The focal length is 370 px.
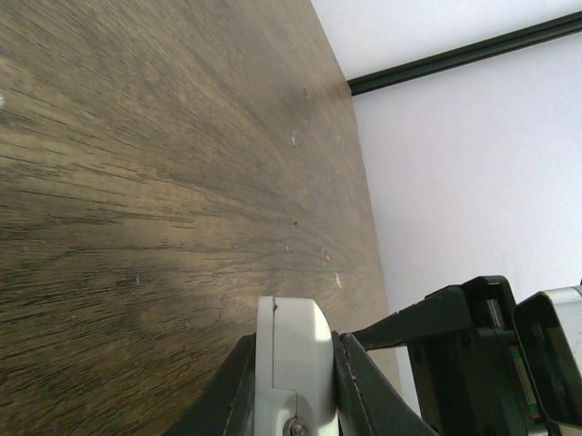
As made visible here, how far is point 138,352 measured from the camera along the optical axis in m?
0.108

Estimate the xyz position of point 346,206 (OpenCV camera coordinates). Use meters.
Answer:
(0.074, -0.015, 0.495)

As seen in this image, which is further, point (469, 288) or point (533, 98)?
point (533, 98)

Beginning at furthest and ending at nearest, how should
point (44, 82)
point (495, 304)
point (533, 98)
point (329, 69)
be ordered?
point (533, 98), point (329, 69), point (495, 304), point (44, 82)

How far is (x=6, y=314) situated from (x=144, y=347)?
4.2 centimetres

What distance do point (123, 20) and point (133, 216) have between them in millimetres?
71

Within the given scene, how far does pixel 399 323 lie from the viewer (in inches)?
6.84

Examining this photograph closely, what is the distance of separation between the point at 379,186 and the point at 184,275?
2.408ft

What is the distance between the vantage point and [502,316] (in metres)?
0.176

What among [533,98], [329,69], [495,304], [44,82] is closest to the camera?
[44,82]

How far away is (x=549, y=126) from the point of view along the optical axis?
2.400ft

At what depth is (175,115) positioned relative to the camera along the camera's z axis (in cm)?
15.1

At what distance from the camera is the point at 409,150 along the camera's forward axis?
2.677 ft

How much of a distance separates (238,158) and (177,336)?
0.344ft

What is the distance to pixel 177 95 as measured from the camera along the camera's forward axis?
0.154 metres

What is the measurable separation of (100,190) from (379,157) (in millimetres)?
782

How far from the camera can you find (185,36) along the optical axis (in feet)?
0.561

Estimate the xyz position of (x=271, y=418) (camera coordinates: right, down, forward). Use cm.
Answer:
(-0.4, 4.0, 7.3)

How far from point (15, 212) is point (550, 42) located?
3.168 ft

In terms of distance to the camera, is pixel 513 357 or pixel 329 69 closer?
pixel 513 357

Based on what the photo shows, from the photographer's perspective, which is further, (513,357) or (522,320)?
(513,357)

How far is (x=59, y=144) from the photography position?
0.096 metres

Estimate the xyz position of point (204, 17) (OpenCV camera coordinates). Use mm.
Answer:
(-45, -105, 194)
